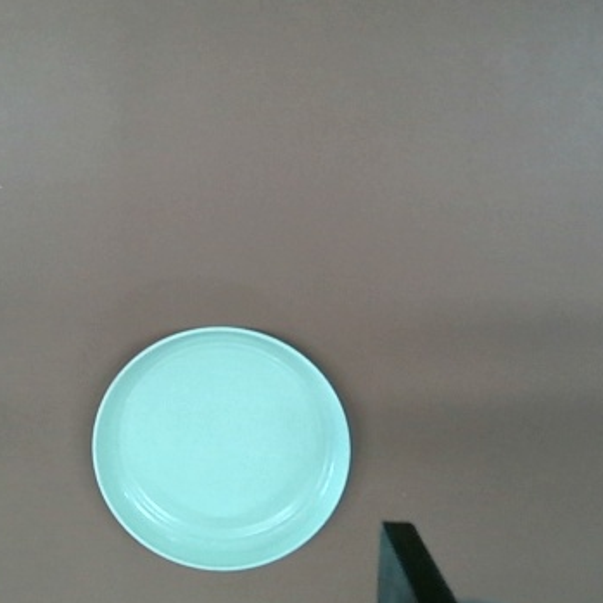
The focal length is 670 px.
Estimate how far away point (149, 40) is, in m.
0.487
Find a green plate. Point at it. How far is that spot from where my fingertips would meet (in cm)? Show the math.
Where the fingertips would meet: at (188, 536), depth ≈ 16.4 cm
Green plate: at (220, 450), depth ≈ 53.3 cm
Forward = object depth - fingertip depth = 53.3 - 16.4 = 36.9 cm
Right of the fingertips ≈ 0.1 cm
Down from the fingertips ≈ 6.5 cm
Total distance = √(forward² + right² + down²) = √(36.9² + 0.1² + 6.5²) = 37.5 cm
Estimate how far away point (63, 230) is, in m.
0.512
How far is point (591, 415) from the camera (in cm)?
52.2
